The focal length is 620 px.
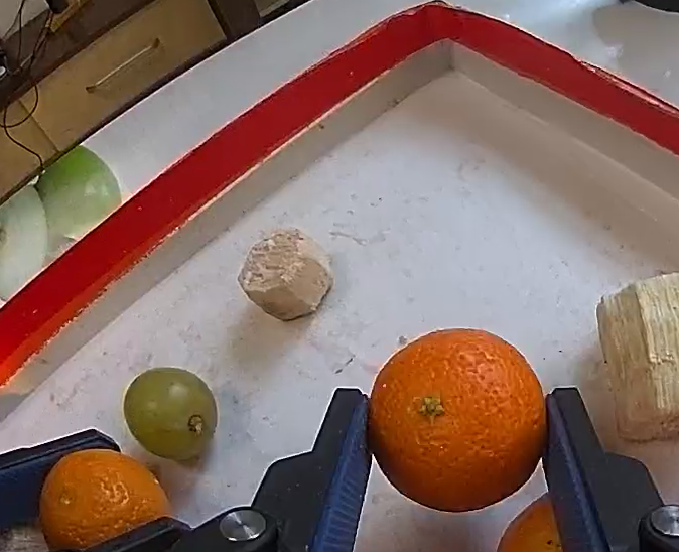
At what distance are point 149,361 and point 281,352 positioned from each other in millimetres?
49

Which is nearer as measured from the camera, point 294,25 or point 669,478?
point 669,478

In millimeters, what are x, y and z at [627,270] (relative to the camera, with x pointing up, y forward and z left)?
(1, 159, -79)

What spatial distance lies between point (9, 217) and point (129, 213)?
0.288 feet

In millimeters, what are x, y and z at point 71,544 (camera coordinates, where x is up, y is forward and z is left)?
(-66, 134, 69)

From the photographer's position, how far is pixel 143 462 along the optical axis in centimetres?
17.8

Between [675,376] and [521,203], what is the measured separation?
0.083 meters

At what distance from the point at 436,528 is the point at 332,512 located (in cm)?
6.1

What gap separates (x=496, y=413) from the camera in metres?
0.105

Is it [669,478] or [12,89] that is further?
[12,89]

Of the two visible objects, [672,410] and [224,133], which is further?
[224,133]

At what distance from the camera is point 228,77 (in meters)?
0.246

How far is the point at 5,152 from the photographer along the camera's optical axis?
1.506 m

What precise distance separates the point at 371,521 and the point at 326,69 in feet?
0.491

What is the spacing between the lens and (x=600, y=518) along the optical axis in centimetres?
7.7

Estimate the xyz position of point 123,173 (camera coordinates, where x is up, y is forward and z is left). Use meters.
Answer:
(0.041, 0.245, 0.091)

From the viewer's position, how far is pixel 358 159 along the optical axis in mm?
220

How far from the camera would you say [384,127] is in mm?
226

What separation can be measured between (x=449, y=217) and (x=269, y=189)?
0.229 ft

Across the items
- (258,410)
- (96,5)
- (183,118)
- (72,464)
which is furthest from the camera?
(96,5)

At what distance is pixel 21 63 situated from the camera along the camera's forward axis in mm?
1531

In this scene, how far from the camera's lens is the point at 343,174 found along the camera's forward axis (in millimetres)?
218

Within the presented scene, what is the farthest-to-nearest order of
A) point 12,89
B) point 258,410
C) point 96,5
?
point 96,5 → point 12,89 → point 258,410
